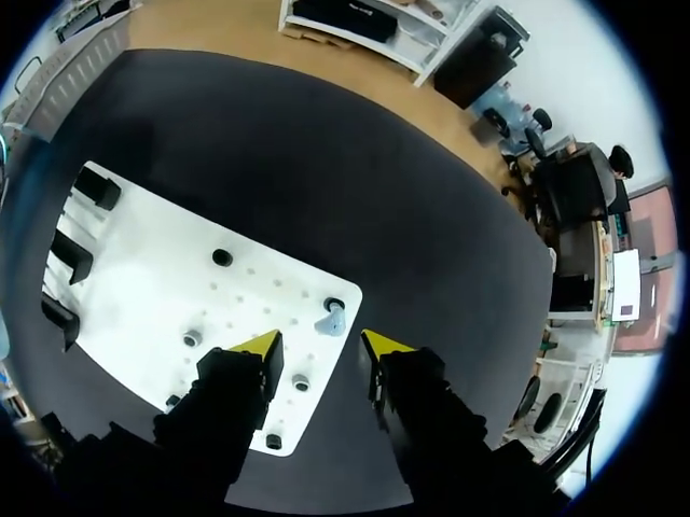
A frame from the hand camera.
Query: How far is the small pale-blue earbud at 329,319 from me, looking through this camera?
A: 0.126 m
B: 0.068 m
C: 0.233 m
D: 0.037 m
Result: A
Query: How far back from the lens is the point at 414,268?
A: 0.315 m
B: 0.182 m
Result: B
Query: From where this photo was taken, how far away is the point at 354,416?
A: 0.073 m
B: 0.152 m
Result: B
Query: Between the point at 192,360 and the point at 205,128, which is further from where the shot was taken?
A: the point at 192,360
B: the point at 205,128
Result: B
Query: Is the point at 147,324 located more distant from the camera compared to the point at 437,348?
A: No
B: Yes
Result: A
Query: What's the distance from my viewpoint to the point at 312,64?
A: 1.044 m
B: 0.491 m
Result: A
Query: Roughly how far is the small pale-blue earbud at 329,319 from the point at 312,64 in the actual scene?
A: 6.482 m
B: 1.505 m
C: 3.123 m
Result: B
